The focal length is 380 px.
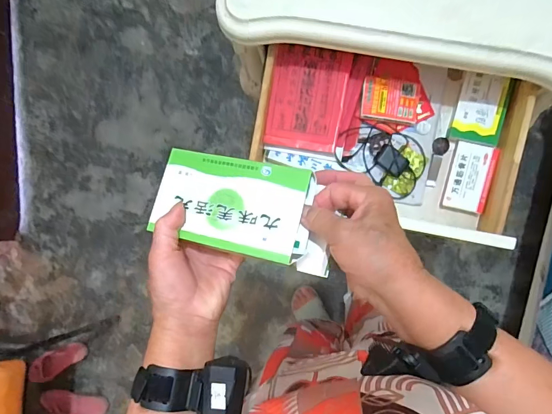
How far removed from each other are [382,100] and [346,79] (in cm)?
7.5

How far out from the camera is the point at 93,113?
131.2 cm

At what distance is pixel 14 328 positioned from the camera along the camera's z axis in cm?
132.7

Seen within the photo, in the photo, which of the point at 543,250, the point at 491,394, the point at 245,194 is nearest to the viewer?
the point at 491,394

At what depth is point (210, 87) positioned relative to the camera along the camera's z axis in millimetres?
1281

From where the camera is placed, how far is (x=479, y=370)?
0.26 m

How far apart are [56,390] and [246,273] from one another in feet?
2.83

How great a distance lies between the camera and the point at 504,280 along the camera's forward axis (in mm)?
1188

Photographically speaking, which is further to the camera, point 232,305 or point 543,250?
point 232,305

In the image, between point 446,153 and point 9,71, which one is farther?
point 9,71

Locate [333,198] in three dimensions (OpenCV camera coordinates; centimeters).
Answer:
(5.1, -0.6, 33.3)

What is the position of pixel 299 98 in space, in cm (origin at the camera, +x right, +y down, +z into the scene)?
(4.3, -18.6, 69.0)

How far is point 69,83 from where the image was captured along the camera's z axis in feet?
4.37

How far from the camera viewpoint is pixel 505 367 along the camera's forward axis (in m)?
0.26

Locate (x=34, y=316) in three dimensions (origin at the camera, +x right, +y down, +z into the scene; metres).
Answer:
(-0.846, 0.392, 1.329)

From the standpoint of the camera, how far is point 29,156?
1314 millimetres

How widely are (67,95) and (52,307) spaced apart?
0.72m

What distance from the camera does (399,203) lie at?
0.70 metres

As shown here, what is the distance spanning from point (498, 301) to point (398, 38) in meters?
0.96

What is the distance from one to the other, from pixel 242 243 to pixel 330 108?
0.42m

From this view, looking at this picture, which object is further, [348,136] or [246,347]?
[246,347]

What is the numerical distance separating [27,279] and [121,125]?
0.63 meters

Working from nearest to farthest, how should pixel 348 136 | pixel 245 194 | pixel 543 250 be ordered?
pixel 245 194 → pixel 348 136 → pixel 543 250
